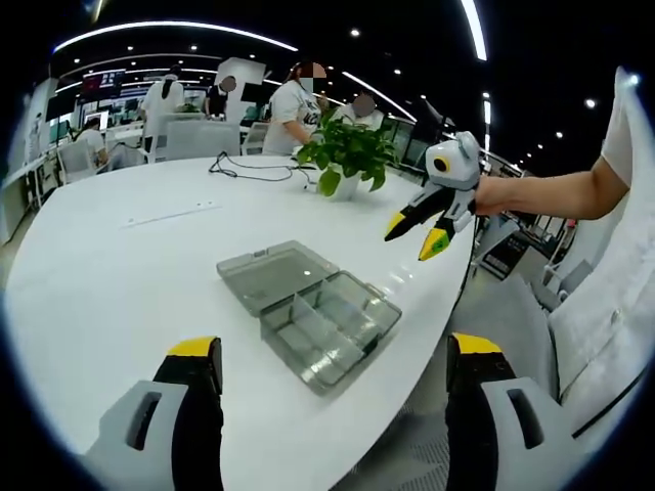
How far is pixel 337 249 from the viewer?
18.98 inches

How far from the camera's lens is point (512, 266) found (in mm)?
2184

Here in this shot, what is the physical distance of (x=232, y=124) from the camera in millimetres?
1022

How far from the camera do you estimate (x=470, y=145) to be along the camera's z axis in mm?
227

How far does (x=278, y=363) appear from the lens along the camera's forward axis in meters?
0.222

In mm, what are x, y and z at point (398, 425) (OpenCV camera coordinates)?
(79, 215, 181)

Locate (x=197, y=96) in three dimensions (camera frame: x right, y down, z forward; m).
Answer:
(-2.962, -3.242, 3.192)

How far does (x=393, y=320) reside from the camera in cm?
27.5

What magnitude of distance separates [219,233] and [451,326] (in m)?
0.498

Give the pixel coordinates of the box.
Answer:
(329, 323)

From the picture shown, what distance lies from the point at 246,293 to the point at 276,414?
0.528 ft

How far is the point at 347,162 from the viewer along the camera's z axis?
671 millimetres

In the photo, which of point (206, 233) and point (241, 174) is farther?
point (241, 174)

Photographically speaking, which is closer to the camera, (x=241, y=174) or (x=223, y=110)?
(x=241, y=174)

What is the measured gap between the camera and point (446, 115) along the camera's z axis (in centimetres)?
412.1

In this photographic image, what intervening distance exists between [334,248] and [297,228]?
10.3cm

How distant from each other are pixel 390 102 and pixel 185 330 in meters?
5.827

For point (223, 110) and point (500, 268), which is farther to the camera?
point (223, 110)
